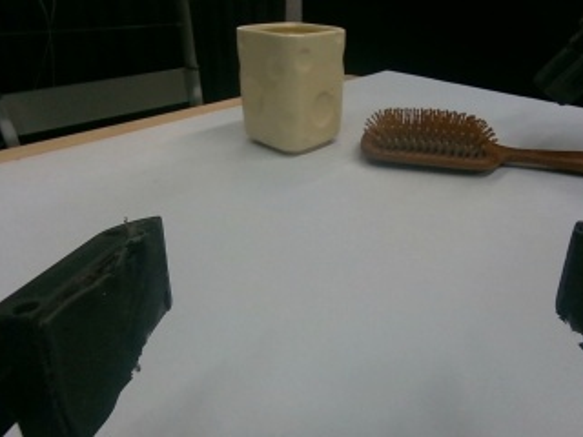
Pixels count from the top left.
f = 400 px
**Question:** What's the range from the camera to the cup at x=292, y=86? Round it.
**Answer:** About 35 cm.

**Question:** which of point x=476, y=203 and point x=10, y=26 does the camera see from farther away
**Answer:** I'd go with point x=10, y=26.

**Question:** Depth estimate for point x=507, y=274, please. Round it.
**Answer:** It's 23 cm away.

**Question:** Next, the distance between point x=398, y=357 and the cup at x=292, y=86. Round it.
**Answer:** The distance is about 25 cm.

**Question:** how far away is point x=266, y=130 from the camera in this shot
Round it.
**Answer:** Around 39 cm.

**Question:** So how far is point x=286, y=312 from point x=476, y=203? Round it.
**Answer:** Somewhere around 19 cm.

